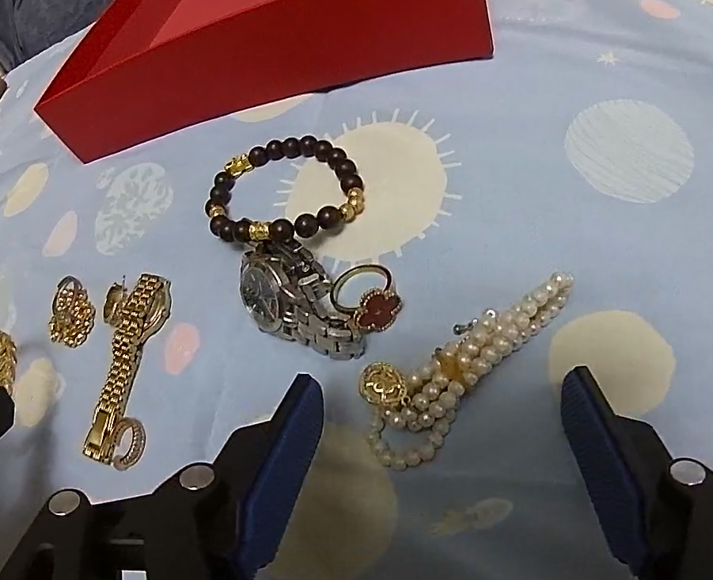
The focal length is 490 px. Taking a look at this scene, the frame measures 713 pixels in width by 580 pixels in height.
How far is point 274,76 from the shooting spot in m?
0.198

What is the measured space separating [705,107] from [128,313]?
23.5 centimetres

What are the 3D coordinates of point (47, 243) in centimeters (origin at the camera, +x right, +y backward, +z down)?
(-17.3, -23.0, -2.1)

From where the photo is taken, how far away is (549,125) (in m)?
0.157

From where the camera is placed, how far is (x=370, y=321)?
14.1cm

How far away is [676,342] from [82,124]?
0.282 metres

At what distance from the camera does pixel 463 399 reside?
126mm

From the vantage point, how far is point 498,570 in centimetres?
10.1

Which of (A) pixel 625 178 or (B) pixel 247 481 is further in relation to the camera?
(A) pixel 625 178

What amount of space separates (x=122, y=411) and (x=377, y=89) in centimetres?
16.2

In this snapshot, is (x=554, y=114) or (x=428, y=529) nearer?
(x=428, y=529)

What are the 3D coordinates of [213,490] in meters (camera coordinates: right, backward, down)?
(-0.026, -0.078, 0.035)

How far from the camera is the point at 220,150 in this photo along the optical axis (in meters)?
0.209

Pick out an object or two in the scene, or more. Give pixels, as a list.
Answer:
- pearl strand (476, 363)

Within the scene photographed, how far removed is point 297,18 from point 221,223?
8.5 cm

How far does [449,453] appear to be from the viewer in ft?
0.393

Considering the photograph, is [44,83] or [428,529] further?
[44,83]

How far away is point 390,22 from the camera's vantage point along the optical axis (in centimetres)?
16.9
